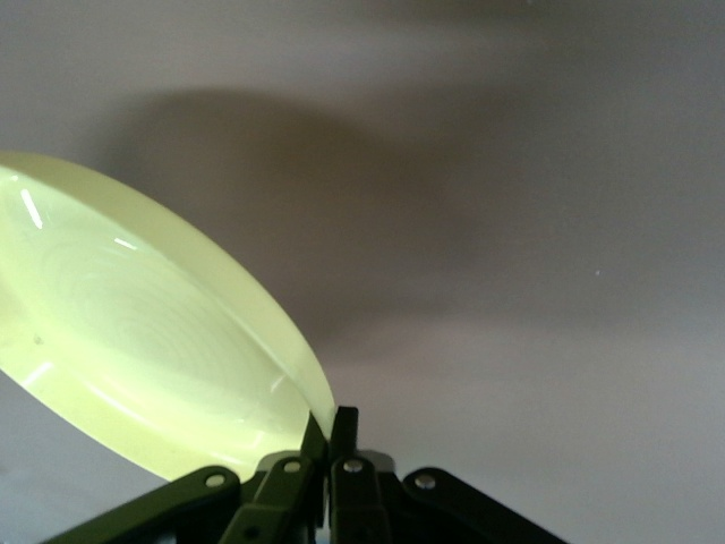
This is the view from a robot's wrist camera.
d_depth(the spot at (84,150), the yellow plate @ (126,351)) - 3 cm.
